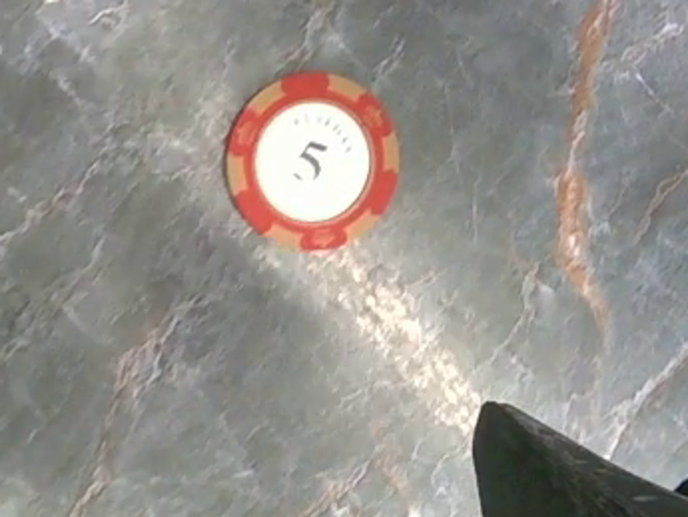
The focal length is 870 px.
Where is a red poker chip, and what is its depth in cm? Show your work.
Position in the image: (312, 142)
Edges: (312, 72), (312, 250)
Apparent size = 250 - 72 = 178 px
Actual size ≈ 4.0 cm
Distance = focal length * actual size / apparent size = 870 * 4.0 / 178 = 19.6 cm
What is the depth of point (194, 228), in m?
0.20
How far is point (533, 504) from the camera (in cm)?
11.9
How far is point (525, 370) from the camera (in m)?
0.21
